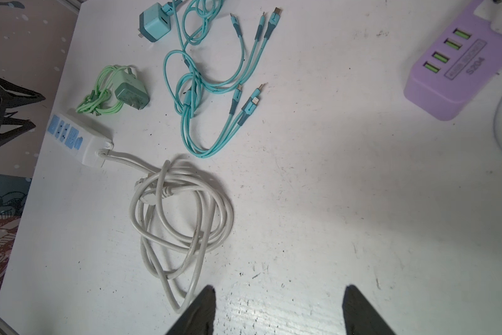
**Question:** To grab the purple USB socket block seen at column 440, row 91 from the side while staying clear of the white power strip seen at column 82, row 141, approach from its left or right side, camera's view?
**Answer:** Right.

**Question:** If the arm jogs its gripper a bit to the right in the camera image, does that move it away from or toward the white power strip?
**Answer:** Away from.

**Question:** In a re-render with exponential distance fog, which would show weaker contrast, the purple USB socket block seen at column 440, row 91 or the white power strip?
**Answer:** The white power strip.

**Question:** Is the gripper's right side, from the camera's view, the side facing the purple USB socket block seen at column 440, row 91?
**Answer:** Yes.

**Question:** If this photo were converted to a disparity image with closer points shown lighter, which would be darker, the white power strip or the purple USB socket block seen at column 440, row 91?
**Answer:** The white power strip.

